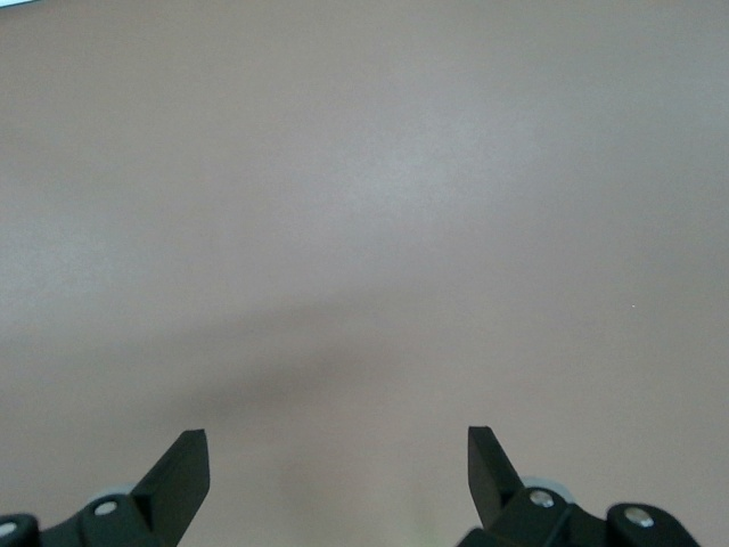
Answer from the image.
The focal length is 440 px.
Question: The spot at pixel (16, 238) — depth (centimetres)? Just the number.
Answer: 61.9

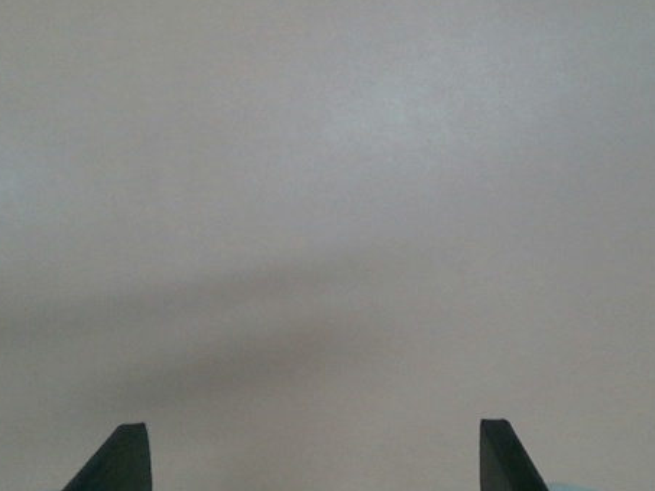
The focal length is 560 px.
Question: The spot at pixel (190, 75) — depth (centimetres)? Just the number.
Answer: 61.8

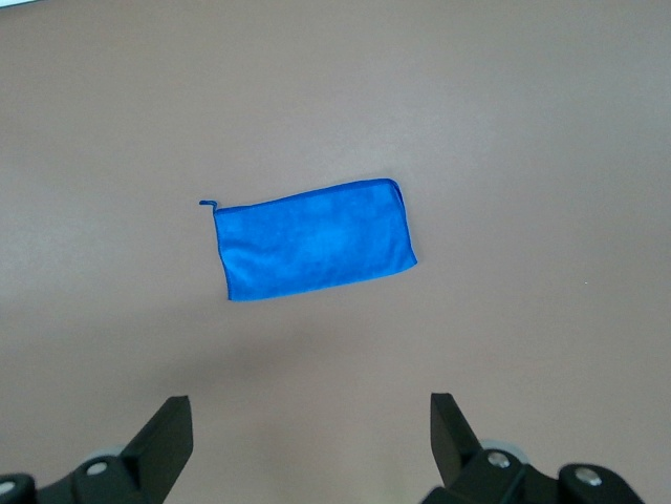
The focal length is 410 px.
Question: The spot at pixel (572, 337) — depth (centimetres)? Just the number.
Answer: 65.2

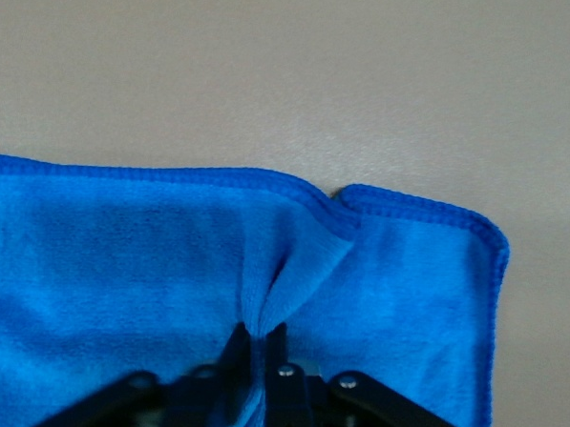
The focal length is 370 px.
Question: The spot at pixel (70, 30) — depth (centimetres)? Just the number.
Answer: 14.0

